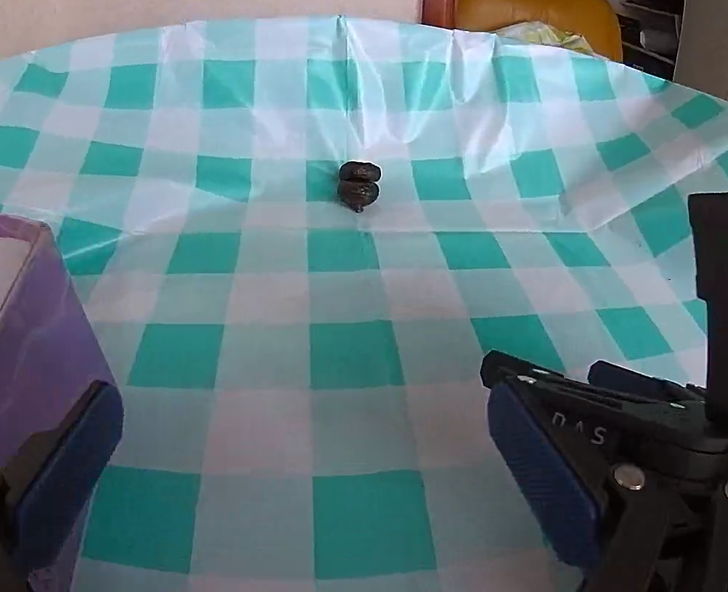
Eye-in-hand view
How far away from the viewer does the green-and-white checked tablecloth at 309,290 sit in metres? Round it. 0.33 m.
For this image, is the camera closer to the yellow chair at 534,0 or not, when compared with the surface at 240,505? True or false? False.
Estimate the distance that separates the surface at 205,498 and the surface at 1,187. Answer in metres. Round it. 0.31 m.
